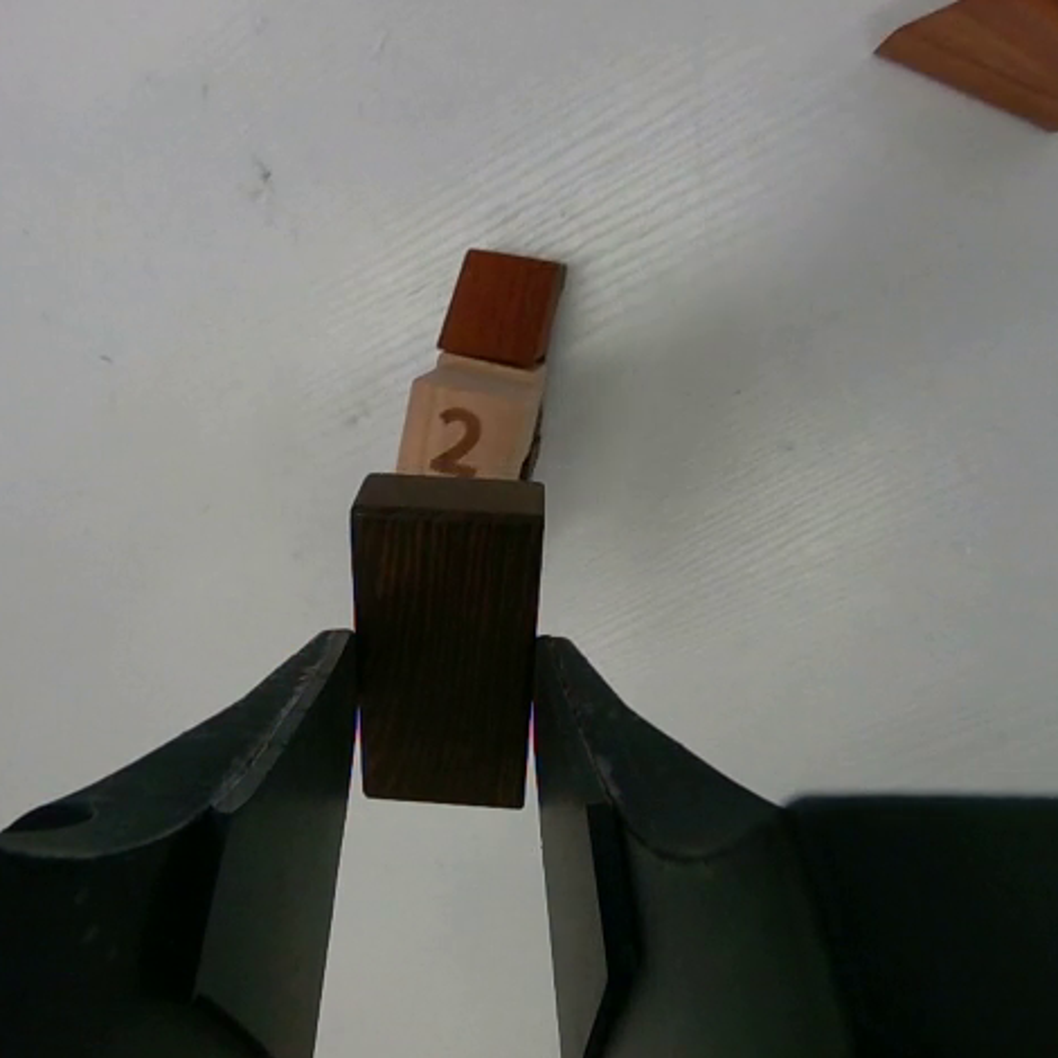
narrower than 0.5 inches, the reddish cube at x=505, y=307? Yes or no?
No
How far is the wedge at x=996, y=57 to the dark brown block at x=446, y=642? Answer in inches. Reply in plain English.
Straight line: 8.9 inches.
Out of the dark brown block and the pale cube at x=458, y=428, which is closer in? Reply in plain English.
Pretty sure it's the dark brown block.
